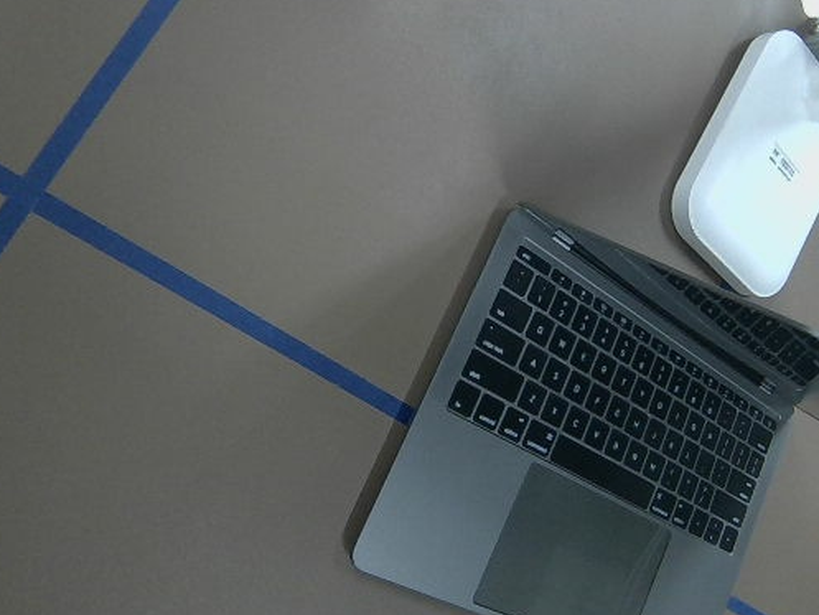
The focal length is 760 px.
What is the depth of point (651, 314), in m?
0.491
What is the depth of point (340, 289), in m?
0.385
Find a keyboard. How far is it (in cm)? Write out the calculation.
Location: (564, 375)
Opposite edges: (585, 479), (657, 336)
Span in the image = sqrt((657 - 585)^2 + (479 - 336)^2) = 160 px
Real span ≈ 10.3 cm
Depth = focal length * real span / span in the image = 760 * 10.3 / 160 = 48.9 cm
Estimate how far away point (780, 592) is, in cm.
58.7
